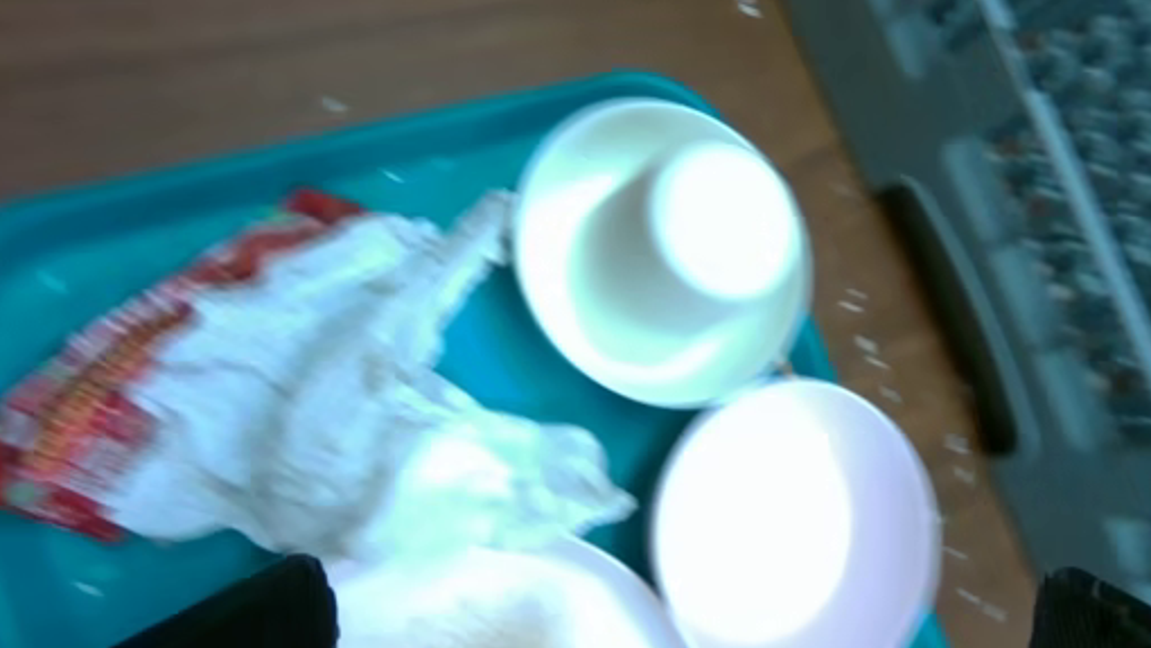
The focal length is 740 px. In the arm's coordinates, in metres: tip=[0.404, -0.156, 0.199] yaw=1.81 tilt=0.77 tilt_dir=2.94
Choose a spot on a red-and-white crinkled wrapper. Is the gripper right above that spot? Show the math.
Red-and-white crinkled wrapper: at (59, 439)
Where the gripper would land: (490, 534)
Offset right in the image ~ -0.126 m
Offset up in the image ~ 0.028 m
Image right, in the arm's axes = (cos(yaw), sin(yaw)) = (cos(1.81), sin(1.81)) = (-0.237, 0.972)
Image up, in the arm's axes = (-sin(yaw), cos(yaw)) = (-0.972, -0.237)
Move = offset right * image right + offset up * image up = -0.126 * (-0.237, 0.972) + 0.028 * (-0.972, -0.237) = (0.003, -0.129) m
Target = tip + move = (0.404, -0.156) + (0.003, -0.129) = (0.407, -0.285) m
Length of the move = sqrt(0.003**2 + (-0.129)**2) = 0.129 m
Lined up (within 0.02 m)? 0.129 >= 0.02, so no
